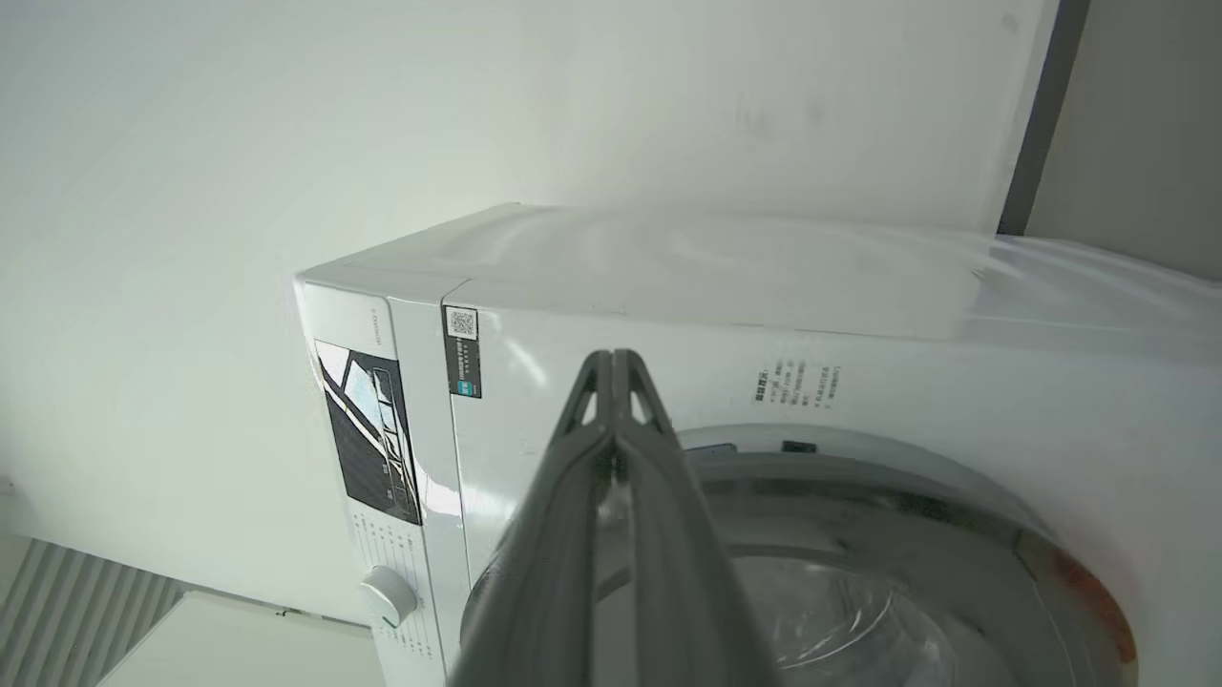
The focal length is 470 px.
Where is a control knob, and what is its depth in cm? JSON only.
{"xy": [387, 596], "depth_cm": 42.4}
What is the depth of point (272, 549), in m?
1.46
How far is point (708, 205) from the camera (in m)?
0.84
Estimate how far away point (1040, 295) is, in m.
0.37
